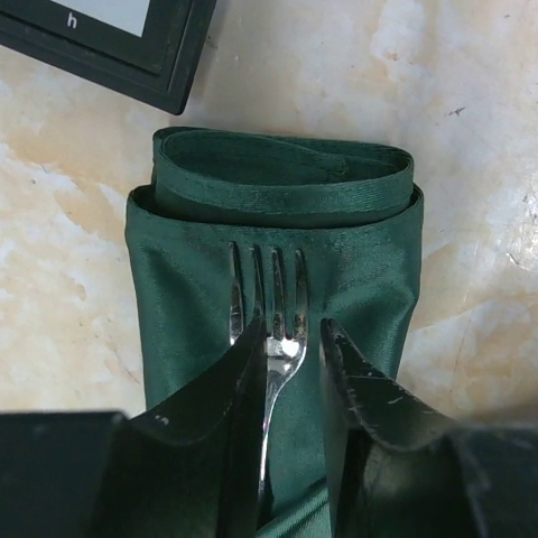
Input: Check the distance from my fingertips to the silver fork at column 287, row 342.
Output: 0.7 centimeters
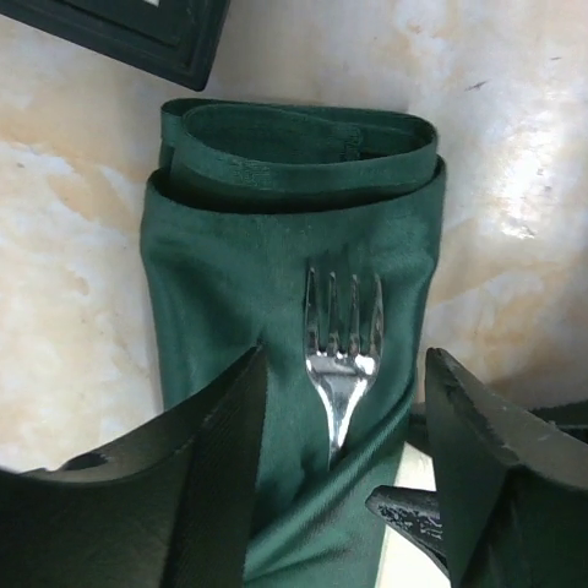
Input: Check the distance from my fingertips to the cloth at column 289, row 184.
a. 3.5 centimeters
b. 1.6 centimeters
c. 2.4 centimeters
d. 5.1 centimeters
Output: d.
